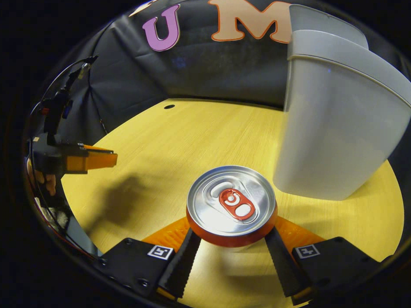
> From the camera, how far is the grey garbage bin near <334, 127>? Round it.
approx. 11 centimeters
> So which is further, the point at <308, 175> or the point at <256, 58>?
the point at <256, 58>
> Which object, the point at <337, 144> or the point at <265, 123>, has more distance to the camera?
the point at <265, 123>
> which of the point at <320, 140> and the point at <179, 184> does the camera see from farther away
the point at <179, 184>
> How far away from the viewer does the point at <219, 104> sit? Round it.
approx. 57 centimeters
> Estimate the true distance between the grey garbage bin near <334, 127> and the point at <337, 144>. Round it.
approx. 3 centimeters
